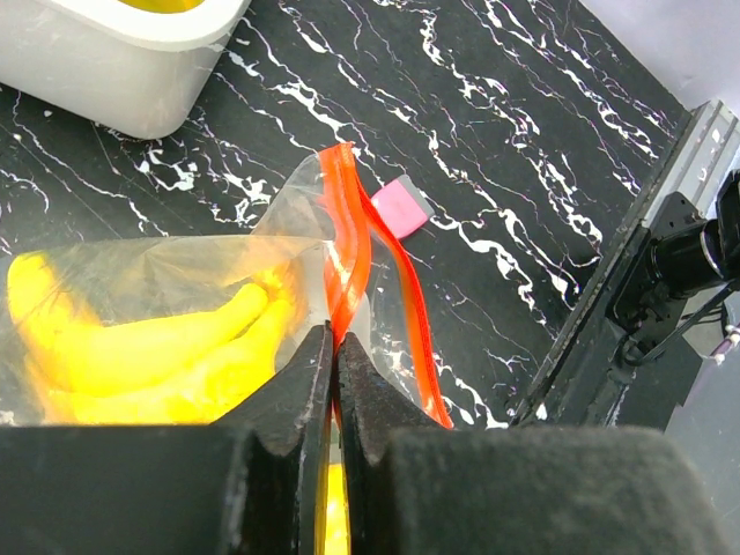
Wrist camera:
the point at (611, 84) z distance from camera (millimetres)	598
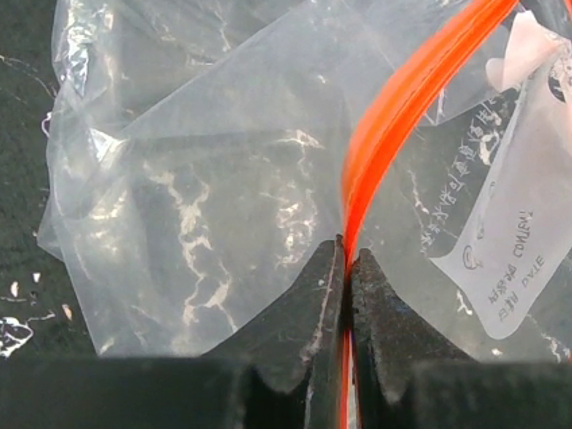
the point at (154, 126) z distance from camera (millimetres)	325
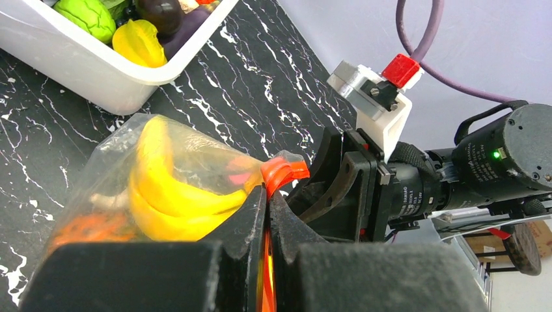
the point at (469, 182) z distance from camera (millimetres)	219
